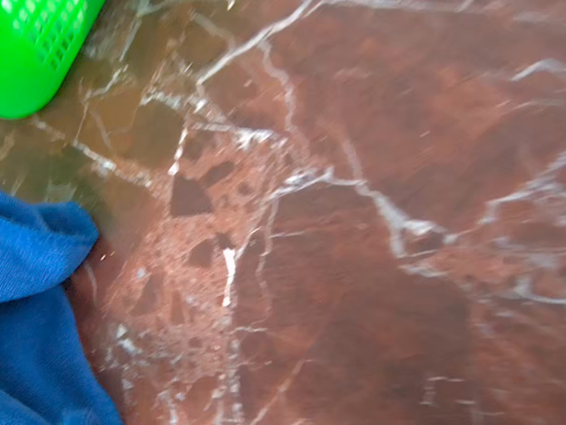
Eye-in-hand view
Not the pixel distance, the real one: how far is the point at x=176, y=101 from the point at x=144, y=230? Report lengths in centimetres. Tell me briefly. The 3D distance between the point at x=176, y=101 and the point at x=144, y=230 comes to 8.0 centimetres.
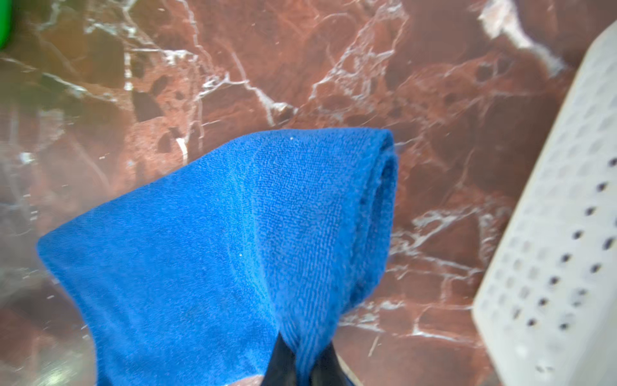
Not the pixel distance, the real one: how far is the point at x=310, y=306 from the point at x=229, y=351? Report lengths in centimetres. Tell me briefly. The 3D distance between the point at x=310, y=306 and the point at x=229, y=351 comes to 14.1 centimetres.
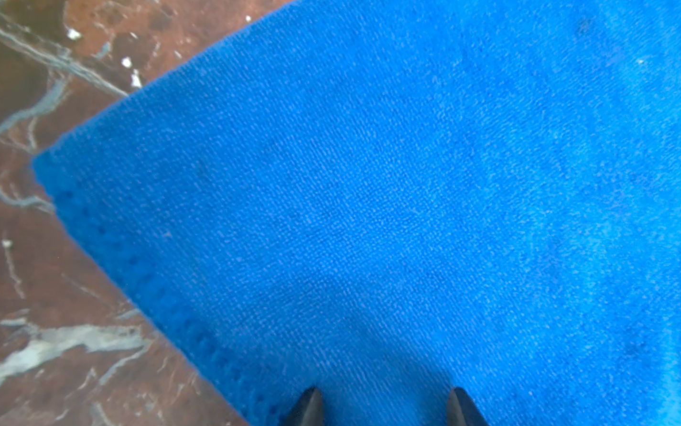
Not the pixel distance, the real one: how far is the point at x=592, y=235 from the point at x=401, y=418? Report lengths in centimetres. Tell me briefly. The 3D distance between the point at x=592, y=235 and the point at x=401, y=418 comes to 8.6 centimetres.
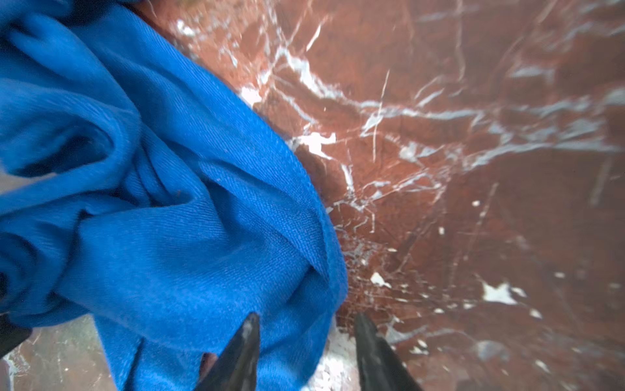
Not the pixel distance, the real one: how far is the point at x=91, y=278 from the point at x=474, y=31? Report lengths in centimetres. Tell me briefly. The 3D distance between the point at x=91, y=278 and the point at x=474, y=31 comes to 22.0 centimetres.
